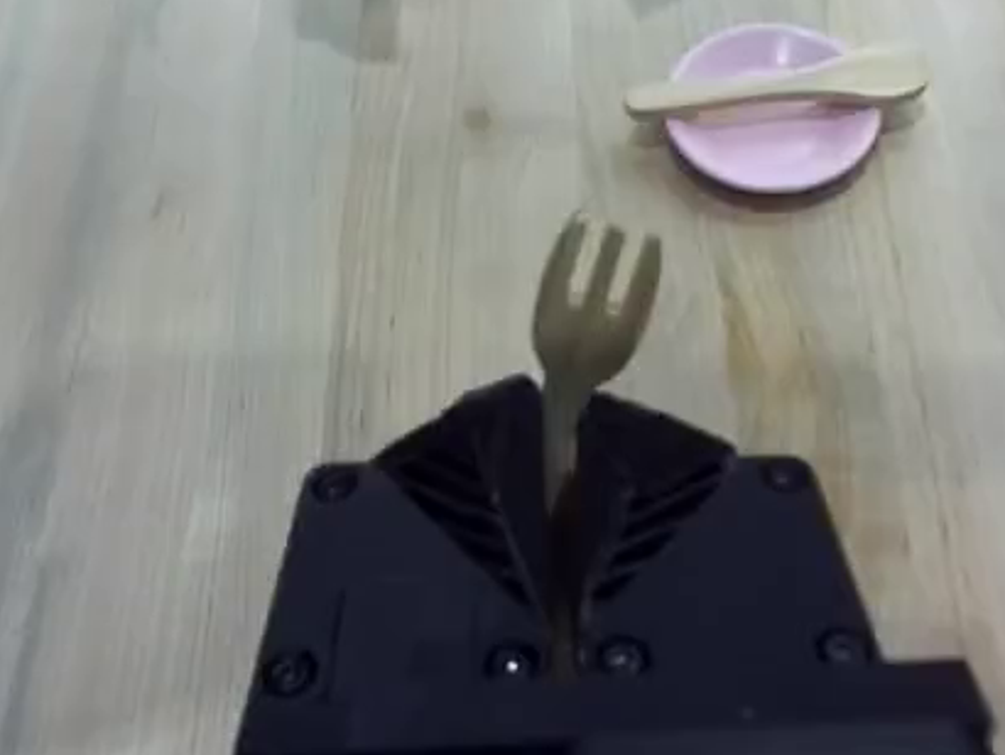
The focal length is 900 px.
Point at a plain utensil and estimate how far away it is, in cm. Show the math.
Pixel: (866, 79)
Edge pixels: (635, 90), (928, 74)
Span in pixels = sqrt((928 - 635)^2 + (90 - 74)^2) = 293 px
Physical span: about 10.6 cm
Depth = focal length * physical span / span in pixels = 900 * 10.6 / 293 = 32.6 cm
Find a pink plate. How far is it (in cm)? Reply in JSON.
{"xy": [778, 148], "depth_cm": 32.7}
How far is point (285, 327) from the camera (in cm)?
32.3
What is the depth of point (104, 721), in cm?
26.7
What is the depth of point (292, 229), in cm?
34.2
